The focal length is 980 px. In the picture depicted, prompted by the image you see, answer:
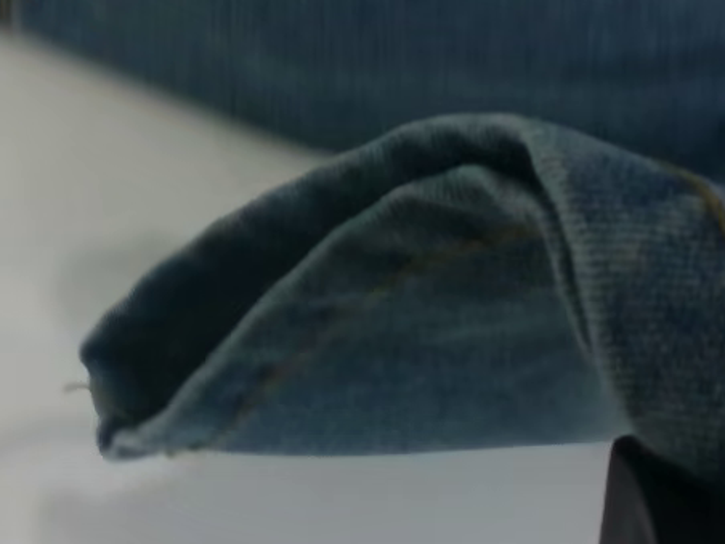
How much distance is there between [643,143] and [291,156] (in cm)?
9.6

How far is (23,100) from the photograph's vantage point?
0.261 m

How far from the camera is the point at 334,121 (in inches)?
10.44

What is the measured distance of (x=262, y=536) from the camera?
25.6 centimetres

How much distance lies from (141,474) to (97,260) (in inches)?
2.26

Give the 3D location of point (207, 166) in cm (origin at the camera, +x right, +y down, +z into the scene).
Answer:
(-4.2, -2.9, 26.8)

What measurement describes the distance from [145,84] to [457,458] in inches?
5.24

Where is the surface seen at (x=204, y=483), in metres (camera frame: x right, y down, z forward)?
(-0.041, 0.056, 0.255)

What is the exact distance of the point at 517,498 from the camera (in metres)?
0.273

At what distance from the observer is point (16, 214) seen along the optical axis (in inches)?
10.08

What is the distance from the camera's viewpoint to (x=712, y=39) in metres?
0.272

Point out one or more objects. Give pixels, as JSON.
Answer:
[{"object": "hem", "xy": [209, 296]}]

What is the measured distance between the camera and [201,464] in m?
0.256

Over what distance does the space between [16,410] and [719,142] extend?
199mm

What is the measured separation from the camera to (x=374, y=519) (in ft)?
0.864
